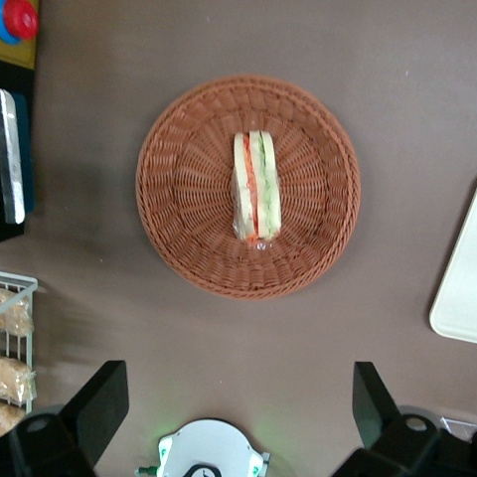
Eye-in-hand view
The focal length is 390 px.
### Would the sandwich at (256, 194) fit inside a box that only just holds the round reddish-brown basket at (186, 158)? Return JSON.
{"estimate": "yes"}

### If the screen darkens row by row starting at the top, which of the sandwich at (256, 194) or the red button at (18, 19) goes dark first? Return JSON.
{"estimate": "the red button"}

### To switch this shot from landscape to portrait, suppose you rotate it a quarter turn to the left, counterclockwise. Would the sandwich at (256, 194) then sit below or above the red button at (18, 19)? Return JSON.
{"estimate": "above"}

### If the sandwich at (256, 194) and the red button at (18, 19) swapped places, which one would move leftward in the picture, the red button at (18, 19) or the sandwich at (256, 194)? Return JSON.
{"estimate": "the sandwich"}

